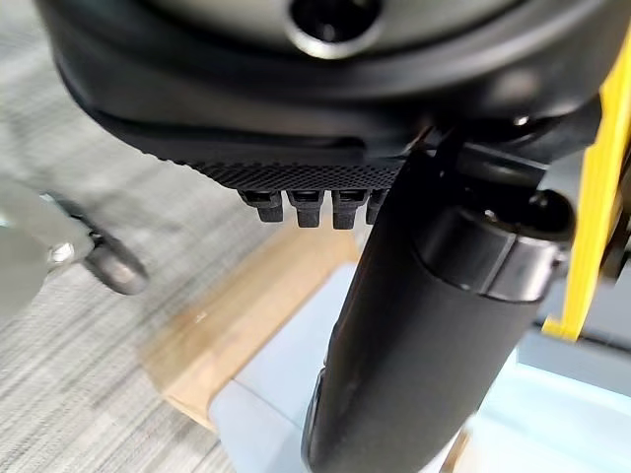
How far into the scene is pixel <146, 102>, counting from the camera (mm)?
about 52 mm
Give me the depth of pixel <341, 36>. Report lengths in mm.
about 41 mm
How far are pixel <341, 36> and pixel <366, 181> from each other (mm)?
about 51 mm
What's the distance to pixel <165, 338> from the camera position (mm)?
about 595 mm
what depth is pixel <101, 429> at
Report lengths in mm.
about 583 mm
